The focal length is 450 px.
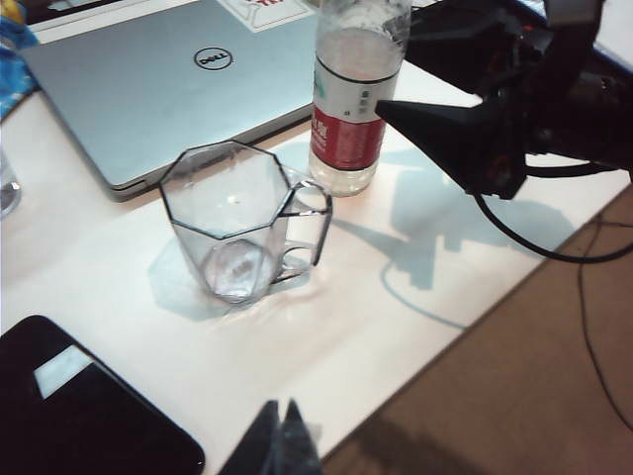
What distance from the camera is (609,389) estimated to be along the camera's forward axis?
3.916 ft

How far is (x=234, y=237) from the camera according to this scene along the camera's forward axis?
0.26 meters

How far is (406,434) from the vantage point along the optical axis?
1.08 m

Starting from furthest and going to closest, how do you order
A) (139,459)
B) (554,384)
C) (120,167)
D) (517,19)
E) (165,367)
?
(554,384) > (517,19) > (120,167) > (165,367) > (139,459)

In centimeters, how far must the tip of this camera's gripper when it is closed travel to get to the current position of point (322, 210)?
20.0

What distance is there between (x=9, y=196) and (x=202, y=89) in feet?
0.64

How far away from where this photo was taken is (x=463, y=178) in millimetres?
296

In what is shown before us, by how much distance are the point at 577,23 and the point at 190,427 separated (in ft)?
1.08

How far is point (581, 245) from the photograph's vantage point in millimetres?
1406

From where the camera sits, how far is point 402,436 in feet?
3.53

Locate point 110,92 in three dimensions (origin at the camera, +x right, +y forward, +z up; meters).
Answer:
(-0.207, 0.436, 0.141)

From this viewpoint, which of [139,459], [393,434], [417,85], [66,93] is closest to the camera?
[139,459]

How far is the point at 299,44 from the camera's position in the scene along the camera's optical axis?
1.678 ft

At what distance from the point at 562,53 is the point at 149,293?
317mm

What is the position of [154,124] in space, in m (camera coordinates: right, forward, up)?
(-0.157, 0.417, 0.106)

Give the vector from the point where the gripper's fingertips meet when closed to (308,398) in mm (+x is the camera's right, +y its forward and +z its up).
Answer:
(-2, 214, -72)

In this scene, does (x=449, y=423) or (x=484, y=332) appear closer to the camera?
(x=449, y=423)

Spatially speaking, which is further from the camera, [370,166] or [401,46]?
[370,166]

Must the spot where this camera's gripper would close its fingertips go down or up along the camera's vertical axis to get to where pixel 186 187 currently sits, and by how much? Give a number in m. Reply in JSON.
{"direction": "up", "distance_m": 0.071}

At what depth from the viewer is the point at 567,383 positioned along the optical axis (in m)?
1.19

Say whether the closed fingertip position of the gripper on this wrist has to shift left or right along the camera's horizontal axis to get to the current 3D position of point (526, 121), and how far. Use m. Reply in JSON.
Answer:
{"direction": "right", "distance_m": 0.136}

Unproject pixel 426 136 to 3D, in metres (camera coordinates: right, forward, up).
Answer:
(0.066, 0.294, 0.067)

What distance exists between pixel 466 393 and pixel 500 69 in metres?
1.00

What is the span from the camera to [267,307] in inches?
13.56

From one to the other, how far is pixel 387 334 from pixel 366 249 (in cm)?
7.8

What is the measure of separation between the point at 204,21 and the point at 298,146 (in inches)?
8.24

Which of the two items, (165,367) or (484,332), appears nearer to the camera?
(165,367)
